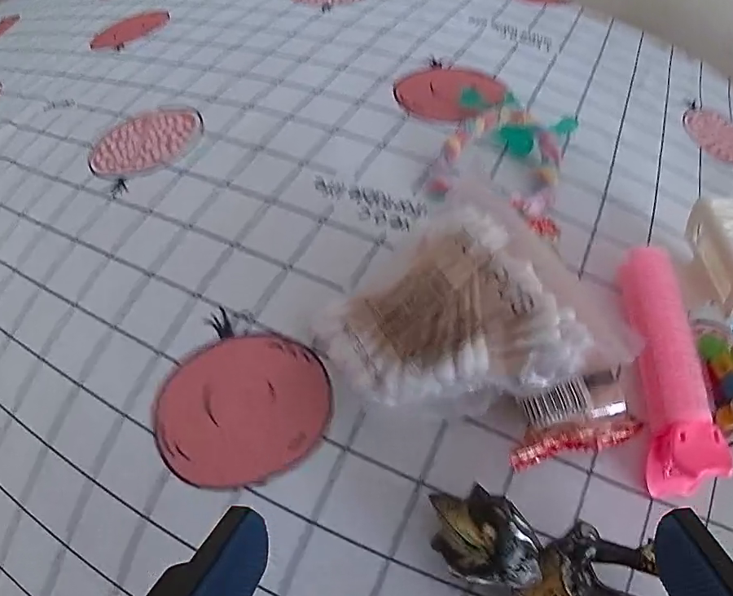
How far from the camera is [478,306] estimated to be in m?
0.150

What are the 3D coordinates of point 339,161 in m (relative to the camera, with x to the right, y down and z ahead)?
(-0.015, -0.070, 0.251)

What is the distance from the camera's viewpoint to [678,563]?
3.11 inches

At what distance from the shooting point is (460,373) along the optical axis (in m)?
0.143

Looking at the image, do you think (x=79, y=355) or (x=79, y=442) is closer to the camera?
(x=79, y=442)

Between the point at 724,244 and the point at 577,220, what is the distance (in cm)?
7.6

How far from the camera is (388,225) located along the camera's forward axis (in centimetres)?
22.7

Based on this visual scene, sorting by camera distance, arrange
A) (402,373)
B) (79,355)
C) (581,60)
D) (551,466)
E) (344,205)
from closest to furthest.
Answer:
(402,373)
(551,466)
(79,355)
(344,205)
(581,60)

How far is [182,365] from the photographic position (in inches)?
7.55

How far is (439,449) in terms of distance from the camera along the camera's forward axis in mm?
173

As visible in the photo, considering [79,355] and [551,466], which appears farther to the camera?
[79,355]

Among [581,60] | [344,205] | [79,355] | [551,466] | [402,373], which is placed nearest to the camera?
[402,373]

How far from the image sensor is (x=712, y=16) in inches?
14.00

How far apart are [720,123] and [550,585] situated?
0.353 meters

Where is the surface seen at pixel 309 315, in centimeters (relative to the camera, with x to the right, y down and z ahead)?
(-2.3, 0.7, 20.3)

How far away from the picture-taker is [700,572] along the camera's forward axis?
69 millimetres

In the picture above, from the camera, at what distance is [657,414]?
0.160 metres

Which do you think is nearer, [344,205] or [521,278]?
[521,278]

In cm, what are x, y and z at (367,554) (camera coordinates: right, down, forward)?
(-0.2, 8.6, 15.4)

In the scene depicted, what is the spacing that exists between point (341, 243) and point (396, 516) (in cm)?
11.8

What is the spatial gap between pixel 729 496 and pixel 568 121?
0.208 meters

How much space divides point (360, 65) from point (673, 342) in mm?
247

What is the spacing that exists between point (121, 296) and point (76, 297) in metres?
0.027
